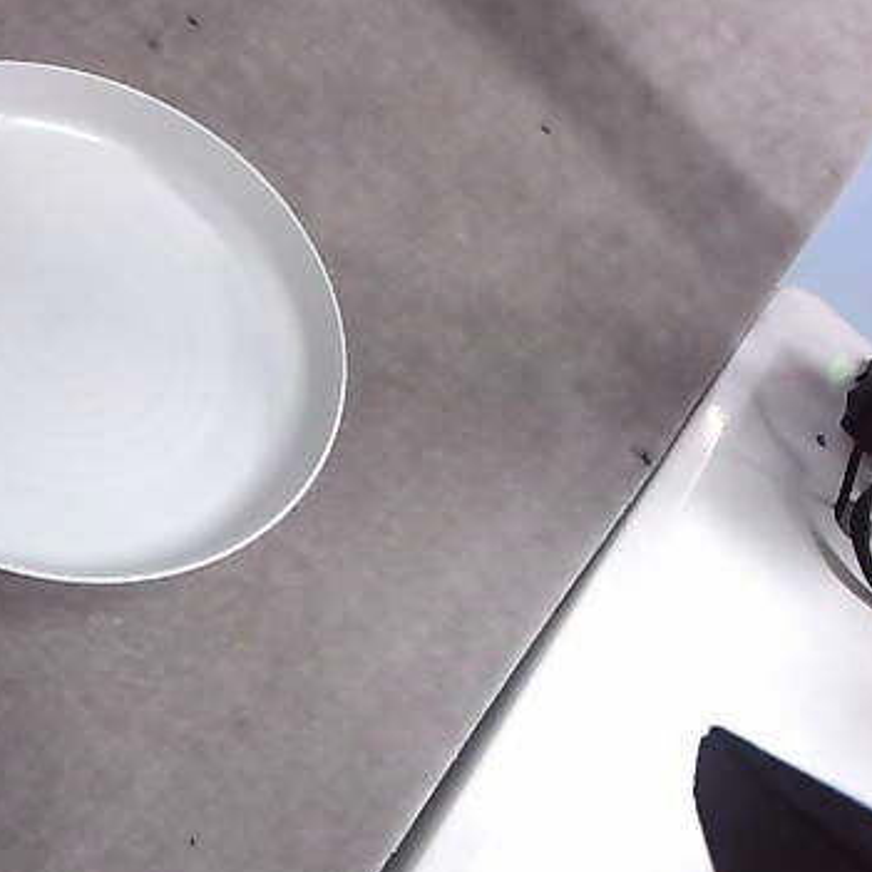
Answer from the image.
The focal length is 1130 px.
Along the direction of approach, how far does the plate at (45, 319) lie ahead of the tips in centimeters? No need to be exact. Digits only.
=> 26
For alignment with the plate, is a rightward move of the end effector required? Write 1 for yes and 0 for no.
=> 0
